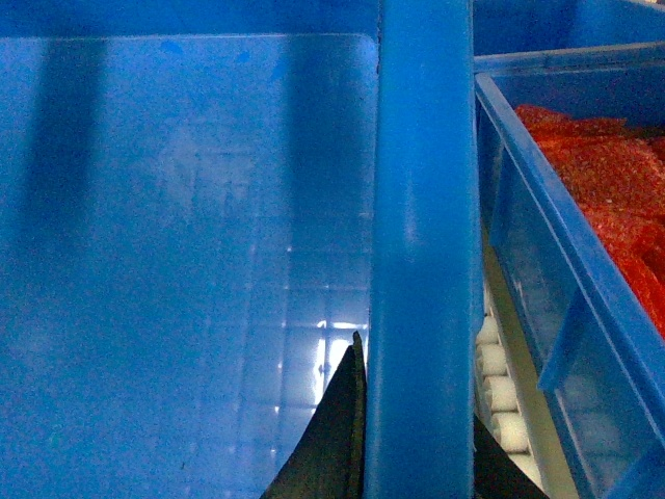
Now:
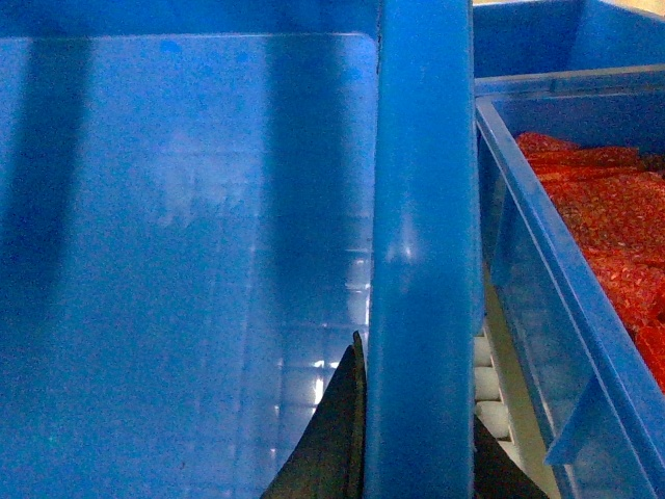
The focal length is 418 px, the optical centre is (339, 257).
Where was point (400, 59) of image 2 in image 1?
moved
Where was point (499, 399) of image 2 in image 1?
[501, 375]
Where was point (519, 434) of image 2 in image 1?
[521, 407]
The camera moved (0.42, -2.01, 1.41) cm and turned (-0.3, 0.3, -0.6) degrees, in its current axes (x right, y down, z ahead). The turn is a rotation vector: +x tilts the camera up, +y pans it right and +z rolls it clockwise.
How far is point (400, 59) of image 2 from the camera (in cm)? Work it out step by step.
Match in image 1: it moved, so can't triangulate
Estimated depth ≈ 7.3 cm
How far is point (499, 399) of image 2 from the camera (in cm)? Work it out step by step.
Match in image 1: (501, 375)
Lens distortion: small
Without the rotation = (501, 375) rotated by (0.3, -0.3, 0.6) degrees = (497, 374)
Shift in y = 374 - 399 = -25 px
Pixels from centre = 374 - 257 = 117 px
Depth = (focal length × move down - pixels from centre × move ahead) / shift = (418 × (-2.01) - 117 × 1.41) / (-25) = (-840.18 - 164.97) / (-25) = -1005.15 / (-25) = 40.2 cm
